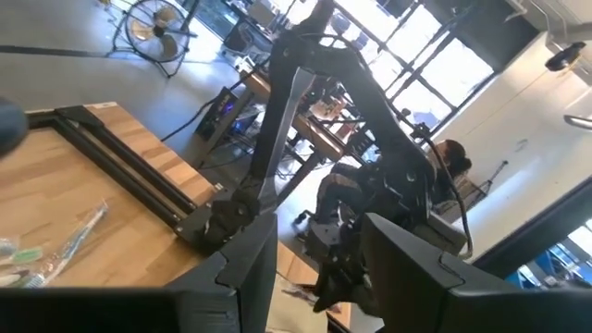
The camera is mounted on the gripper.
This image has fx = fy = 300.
When you look at this picture and think about how far things are from the camera, which would you say is nearer, the surface at (22,92) or the surface at (83,278)? -> surface at (83,278)
In this picture, how far from the camera is the surface at (263,17)? (in cm) Number only. -> 385
What is the depth value of the surface at (142,90)? (in cm) Number only. -> 250
